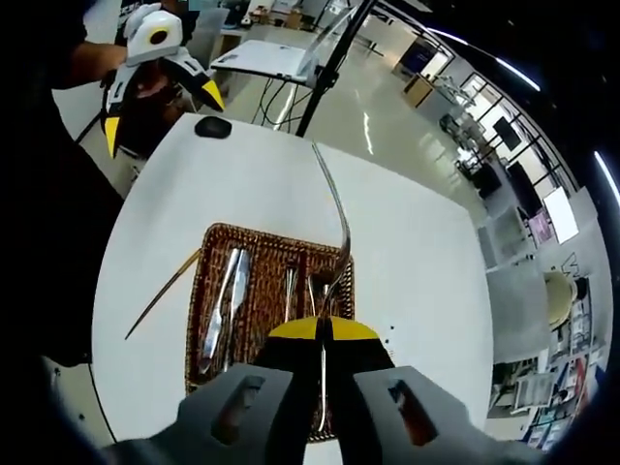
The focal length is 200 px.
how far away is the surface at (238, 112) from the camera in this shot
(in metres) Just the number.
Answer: 1.67
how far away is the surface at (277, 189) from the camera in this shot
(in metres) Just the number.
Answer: 0.43
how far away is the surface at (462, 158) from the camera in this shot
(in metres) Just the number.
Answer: 3.76
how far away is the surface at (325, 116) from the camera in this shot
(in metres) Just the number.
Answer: 2.19
